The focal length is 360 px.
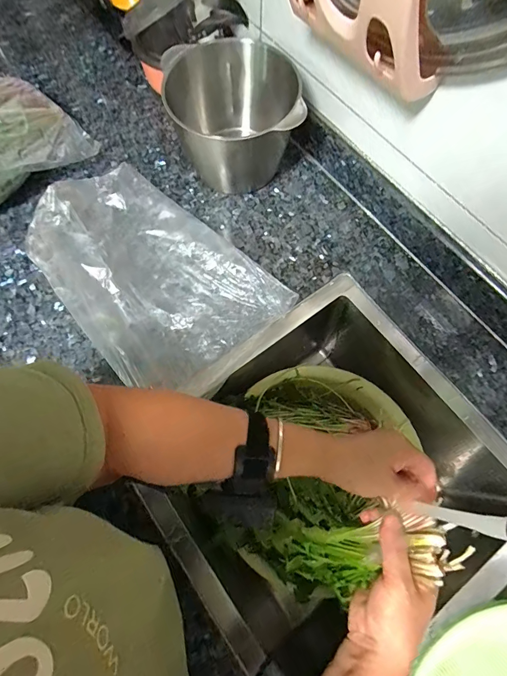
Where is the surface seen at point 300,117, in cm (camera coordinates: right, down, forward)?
(6.0, -28.4, 46.9)

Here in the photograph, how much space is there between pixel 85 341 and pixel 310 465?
14.22 inches

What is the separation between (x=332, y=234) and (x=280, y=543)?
1.450 feet

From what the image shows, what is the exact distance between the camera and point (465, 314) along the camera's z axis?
0.526m

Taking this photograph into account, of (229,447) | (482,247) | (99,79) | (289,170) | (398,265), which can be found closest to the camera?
(229,447)

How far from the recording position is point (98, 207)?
1.777ft

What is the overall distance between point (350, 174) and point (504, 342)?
335 mm

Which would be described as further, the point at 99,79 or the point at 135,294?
the point at 99,79

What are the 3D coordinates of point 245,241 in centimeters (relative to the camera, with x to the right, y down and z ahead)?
(-1.2, -15.0, 56.8)

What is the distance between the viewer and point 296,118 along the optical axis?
1.533ft

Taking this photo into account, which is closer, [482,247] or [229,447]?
[229,447]

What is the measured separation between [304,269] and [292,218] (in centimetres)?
9.2

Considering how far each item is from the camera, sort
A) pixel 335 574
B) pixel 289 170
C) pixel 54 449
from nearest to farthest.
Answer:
pixel 54 449 < pixel 335 574 < pixel 289 170

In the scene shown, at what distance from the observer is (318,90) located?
539mm

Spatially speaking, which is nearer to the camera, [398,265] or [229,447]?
[229,447]

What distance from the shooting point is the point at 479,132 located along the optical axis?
47.9 centimetres

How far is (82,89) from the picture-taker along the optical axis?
0.673 m

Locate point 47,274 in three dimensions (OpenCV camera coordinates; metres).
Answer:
(-0.297, -0.092, 0.525)

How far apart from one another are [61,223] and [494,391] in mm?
642

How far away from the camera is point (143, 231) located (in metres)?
0.557

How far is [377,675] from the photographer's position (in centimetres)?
29.3

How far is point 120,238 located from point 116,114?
0.921 ft

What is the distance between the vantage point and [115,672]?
21.7 centimetres
